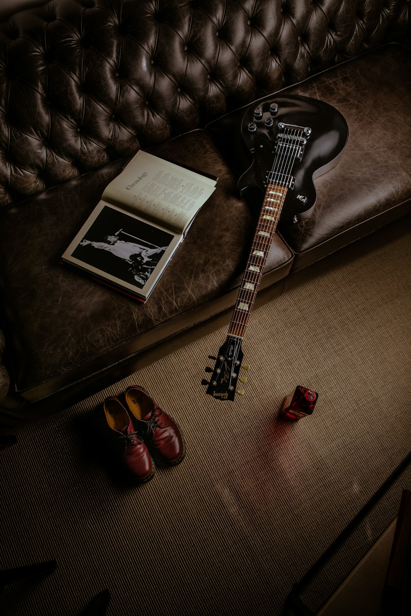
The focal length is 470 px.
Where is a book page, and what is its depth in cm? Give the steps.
Pixel: (122, 249)
Opposite edges: (74, 238), (169, 260)
Apparent span = √((169 − 74)² + (260 − 238)²) = 98 px
Real span ≈ 26.8 cm
Depth = focal length × real span / apparent span = 470 × 26.8 / 98 = 128.5 cm
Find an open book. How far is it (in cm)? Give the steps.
Pixel: (139, 224)
Opposite edges: (95, 279), (185, 168)
Apparent span = √((185 − 95)² + (279 − 168)²) = 143 px
Real span ≈ 39.8 cm
Depth = focal length × real span / apparent span = 470 × 39.8 / 143 = 130.8 cm
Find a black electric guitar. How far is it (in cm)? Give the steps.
Pixel: (287, 196)
Opposite edges: (218, 398), (307, 97)
Apparent span = √((307 − 218)² + (398 − 97)²) = 314 px
Real span ≈ 91.7 cm
Depth = focal length × real span / apparent span = 470 × 91.7 / 314 = 137.3 cm
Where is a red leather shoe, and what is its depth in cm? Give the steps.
Pixel: (129, 440)
Opposite edges: (108, 396), (148, 480)
Apparent span = √((148 − 108)² + (480 − 396)²) = 93 px
Real span ≈ 27.6 cm
Depth = focal length × real span / apparent span = 470 × 27.6 / 93 = 139.5 cm
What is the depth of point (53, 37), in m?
1.25
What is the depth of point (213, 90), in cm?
146.3
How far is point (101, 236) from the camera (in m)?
1.32
